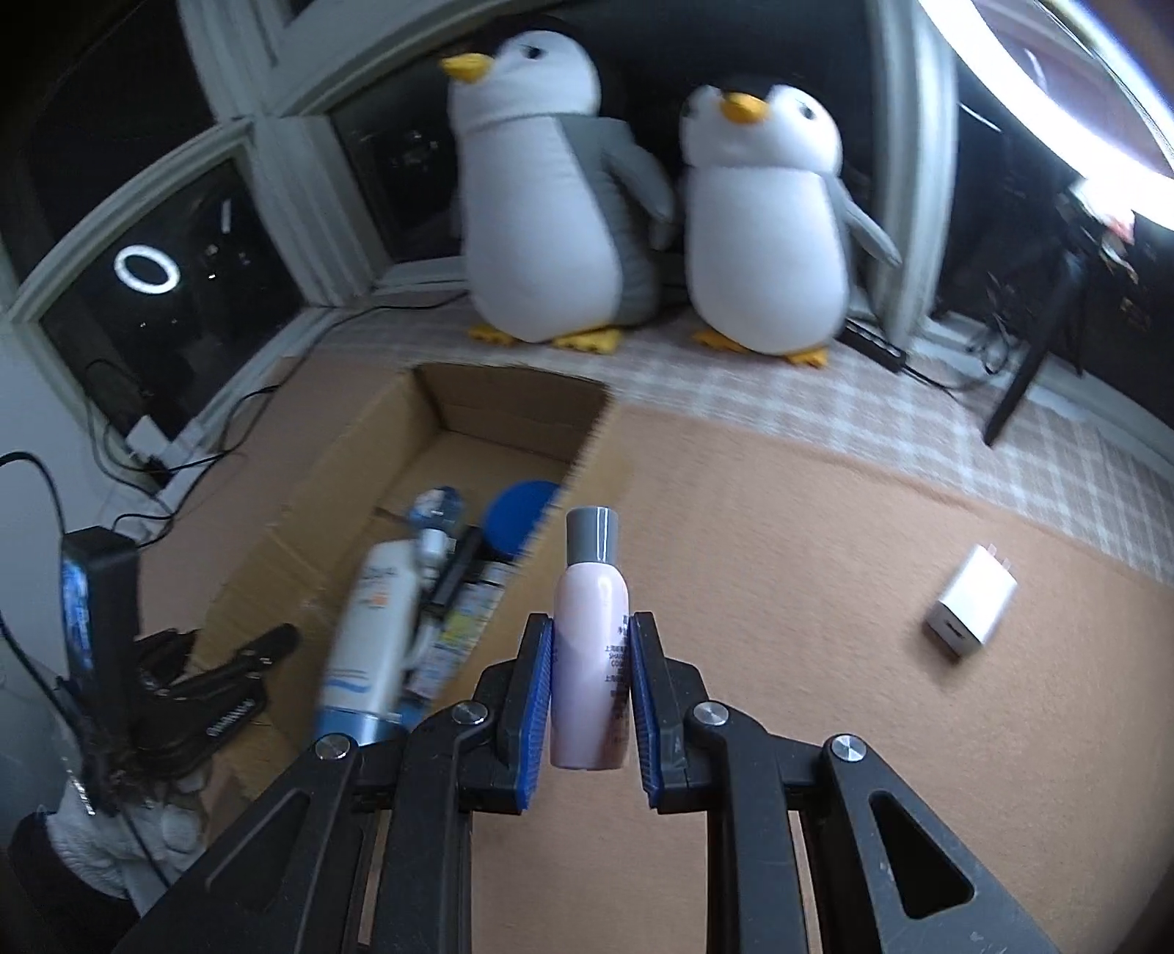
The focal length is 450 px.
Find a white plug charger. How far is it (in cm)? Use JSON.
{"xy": [968, 614], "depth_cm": 15.8}
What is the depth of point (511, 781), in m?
0.063
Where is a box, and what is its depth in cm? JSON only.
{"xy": [470, 428], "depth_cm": 31.7}
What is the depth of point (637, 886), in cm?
14.6
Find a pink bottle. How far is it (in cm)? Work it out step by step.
Position in the image: (588, 677)
Endpoints: (554, 637), (627, 638)
Span in pixels = √((627 - 554)² + (638 - 637)²) = 73 px
Physical span ≈ 1.8 cm
Depth = focal length × physical span / span in pixels = 450 × 1.8 / 73 = 11.1 cm
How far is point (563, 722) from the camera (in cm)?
10.1
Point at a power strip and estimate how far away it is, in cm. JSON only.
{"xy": [862, 339], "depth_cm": 30.2}
